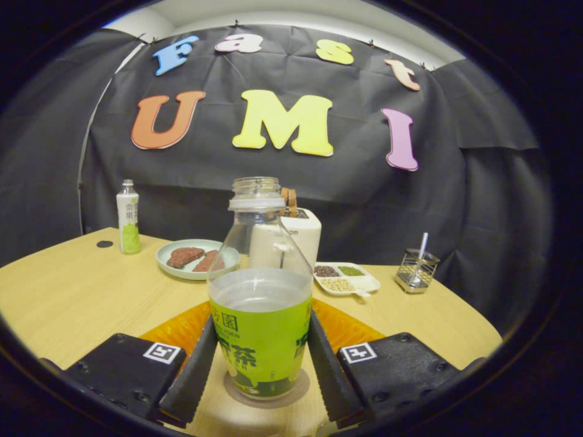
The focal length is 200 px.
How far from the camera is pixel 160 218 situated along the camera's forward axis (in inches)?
22.55

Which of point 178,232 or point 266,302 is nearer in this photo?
point 266,302

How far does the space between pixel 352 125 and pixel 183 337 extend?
0.774 metres

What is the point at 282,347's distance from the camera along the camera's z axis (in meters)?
0.087

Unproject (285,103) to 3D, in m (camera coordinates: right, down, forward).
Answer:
(-0.006, -0.479, 0.593)

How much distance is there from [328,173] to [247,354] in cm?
61.5

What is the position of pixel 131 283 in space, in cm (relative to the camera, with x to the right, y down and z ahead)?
(-29.4, 14.1, 25.4)

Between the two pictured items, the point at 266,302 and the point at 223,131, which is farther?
the point at 223,131

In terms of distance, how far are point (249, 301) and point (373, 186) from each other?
25.96 inches

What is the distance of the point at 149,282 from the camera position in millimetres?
280

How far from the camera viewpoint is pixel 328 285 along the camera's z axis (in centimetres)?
36.7

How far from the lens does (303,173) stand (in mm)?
616

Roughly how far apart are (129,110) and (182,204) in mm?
596

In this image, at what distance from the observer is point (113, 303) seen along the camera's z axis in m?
0.178

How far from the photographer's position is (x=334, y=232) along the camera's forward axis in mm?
645

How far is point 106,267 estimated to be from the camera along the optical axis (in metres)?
0.266

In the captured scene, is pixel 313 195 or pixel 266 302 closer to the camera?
pixel 266 302

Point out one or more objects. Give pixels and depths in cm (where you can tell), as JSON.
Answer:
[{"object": "pale green plate", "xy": [168, 267], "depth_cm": 31.3}, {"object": "white box-shaped appliance", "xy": [305, 233], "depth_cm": 29.2}, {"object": "small wire holder", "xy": [416, 271]}, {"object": "uncapped clear bottle", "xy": [260, 291]}, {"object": "wooden table", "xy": [71, 297]}, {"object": "round brown coaster", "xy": [296, 388]}]
